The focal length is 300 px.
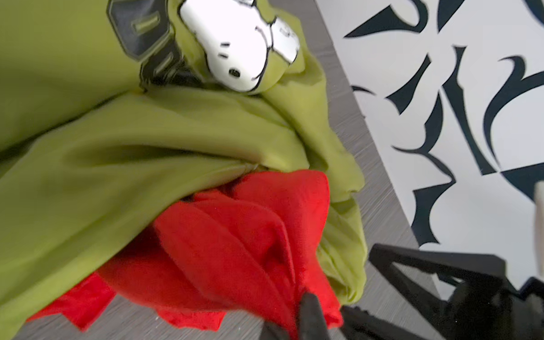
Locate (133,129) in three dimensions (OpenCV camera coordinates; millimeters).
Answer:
(-81, -23, 183)

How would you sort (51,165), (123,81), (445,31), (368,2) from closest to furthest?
1. (51,165)
2. (123,81)
3. (445,31)
4. (368,2)

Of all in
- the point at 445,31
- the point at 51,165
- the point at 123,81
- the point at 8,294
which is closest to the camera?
the point at 8,294

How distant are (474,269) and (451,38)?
1.418 feet

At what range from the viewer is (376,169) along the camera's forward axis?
1.771ft

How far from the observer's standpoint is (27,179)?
0.157 metres

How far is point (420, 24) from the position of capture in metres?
0.499

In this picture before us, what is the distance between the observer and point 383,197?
0.531 meters

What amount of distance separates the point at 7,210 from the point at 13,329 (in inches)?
1.85

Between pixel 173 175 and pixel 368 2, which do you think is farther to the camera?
pixel 368 2

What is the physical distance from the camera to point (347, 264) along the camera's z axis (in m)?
0.286

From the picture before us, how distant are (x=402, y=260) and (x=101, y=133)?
8.12 inches

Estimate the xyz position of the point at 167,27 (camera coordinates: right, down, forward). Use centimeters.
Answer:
(-7.1, -9.2, 20.5)

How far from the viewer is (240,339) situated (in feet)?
1.039

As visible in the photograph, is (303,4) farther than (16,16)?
Yes

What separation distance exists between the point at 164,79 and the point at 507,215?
1.910 ft

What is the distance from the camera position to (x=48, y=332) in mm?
232

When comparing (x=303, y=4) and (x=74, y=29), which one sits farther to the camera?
(x=303, y=4)

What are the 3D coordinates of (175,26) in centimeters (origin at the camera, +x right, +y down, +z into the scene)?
(-6.8, -9.6, 21.1)

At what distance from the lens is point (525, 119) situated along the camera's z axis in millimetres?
447

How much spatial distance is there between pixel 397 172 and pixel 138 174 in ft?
1.832

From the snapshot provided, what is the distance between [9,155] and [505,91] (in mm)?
600

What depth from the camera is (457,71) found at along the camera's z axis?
0.486 metres
